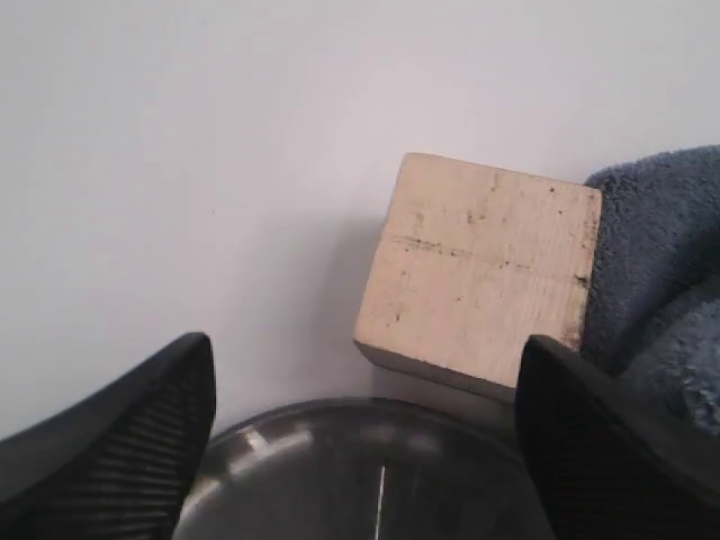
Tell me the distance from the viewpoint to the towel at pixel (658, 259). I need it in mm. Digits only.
213

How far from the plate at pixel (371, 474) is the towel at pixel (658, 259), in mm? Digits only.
150

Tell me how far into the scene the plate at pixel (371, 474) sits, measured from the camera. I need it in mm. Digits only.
249

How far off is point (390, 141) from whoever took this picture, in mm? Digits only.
302

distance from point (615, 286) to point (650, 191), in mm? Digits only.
41

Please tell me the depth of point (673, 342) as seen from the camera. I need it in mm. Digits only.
164

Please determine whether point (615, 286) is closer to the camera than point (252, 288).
yes

